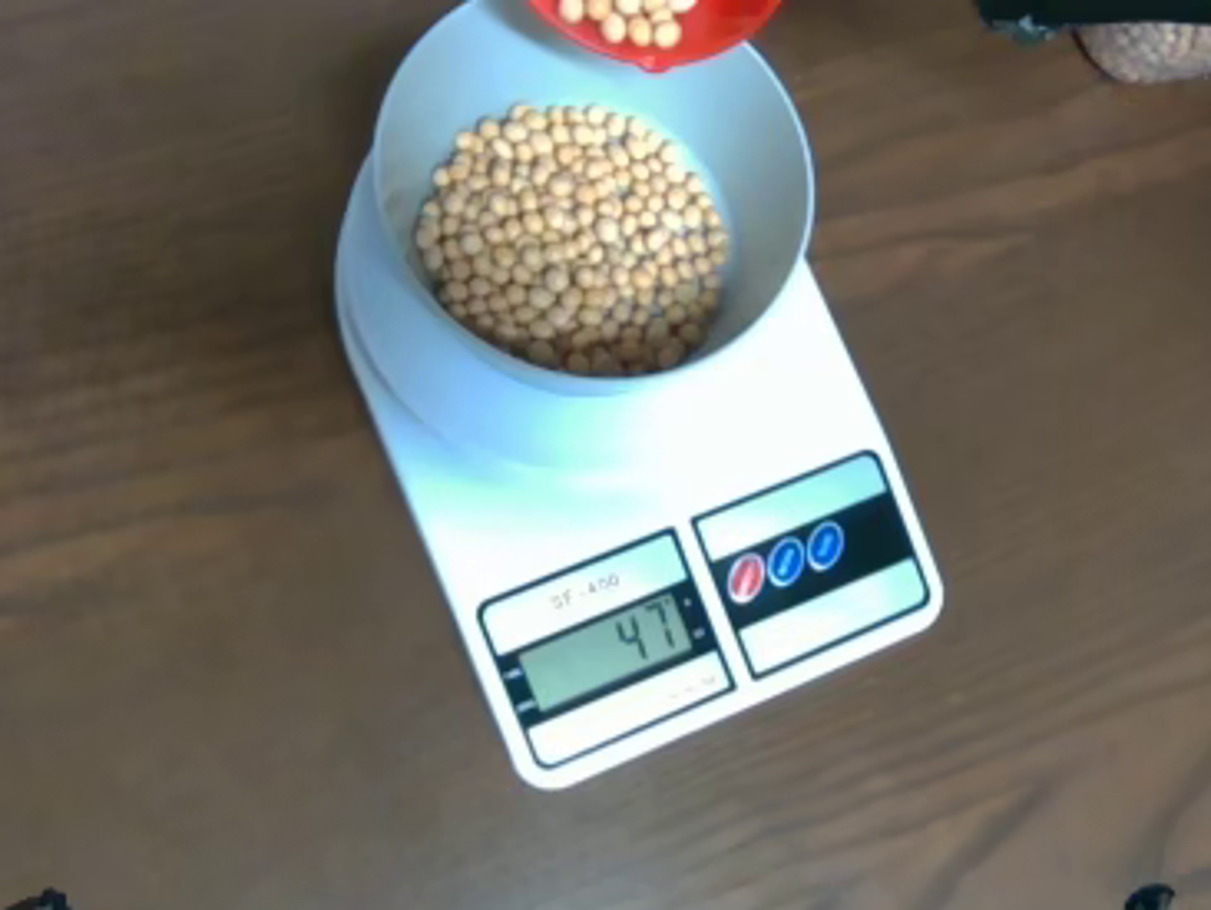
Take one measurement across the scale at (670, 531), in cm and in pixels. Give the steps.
True size ≈ 15.1 cm
Edges: (409, 500), (833, 321)
Size in pixels = √((833 − 409)² + (500 − 321)²) = 460 px
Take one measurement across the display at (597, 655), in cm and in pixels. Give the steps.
True size ≈ 5.2 cm
Edges: (531, 683), (684, 619)
Size in pixels = √((684 − 531)² + (683 − 619)²) = 166 px
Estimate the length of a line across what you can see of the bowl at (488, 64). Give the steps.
True size ≈ 11.8 cm
Edges: (373, 161), (800, 249)
Size in pixels = √((800 − 373)² + (249 − 161)²) = 436 px
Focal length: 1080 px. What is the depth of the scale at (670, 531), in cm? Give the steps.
Depth = focal length × true size / size in pixels = 1080 × 15.1 / 460 = 35.5 cm
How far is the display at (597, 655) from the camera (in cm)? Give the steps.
Depth = focal length × true size / size in pixels = 1080 × 5.2 / 166 = 33.8 cm
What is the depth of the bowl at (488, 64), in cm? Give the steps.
Depth = focal length × true size / size in pixels = 1080 × 11.8 / 436 = 29.2 cm
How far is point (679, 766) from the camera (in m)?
0.351
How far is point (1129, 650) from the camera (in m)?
0.382
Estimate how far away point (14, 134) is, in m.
0.349
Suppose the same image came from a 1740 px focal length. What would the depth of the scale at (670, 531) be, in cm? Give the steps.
Depth = focal length × true size / size in pixels = 1740 × 15.1 / 460 = 57.1 cm
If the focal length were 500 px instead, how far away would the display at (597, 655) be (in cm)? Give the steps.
Depth = focal length × true size / size in pixels = 500 × 5.2 / 166 = 15.7 cm
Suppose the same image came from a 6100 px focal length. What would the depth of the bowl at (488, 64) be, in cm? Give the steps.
Depth = focal length × true size / size in pixels = 6100 × 11.8 / 436 = 165.1 cm
